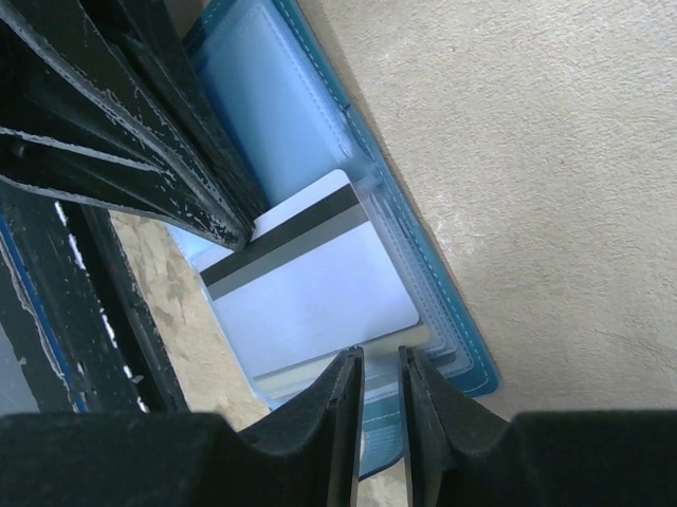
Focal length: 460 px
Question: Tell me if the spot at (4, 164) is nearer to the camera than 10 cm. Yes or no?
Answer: No.

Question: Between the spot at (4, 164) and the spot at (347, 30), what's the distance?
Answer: 11.3 cm.

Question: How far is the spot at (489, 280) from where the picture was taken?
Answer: 13.6 cm.

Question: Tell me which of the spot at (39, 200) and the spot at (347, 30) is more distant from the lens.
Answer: The spot at (39, 200).

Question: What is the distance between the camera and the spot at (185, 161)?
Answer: 14.2 cm.

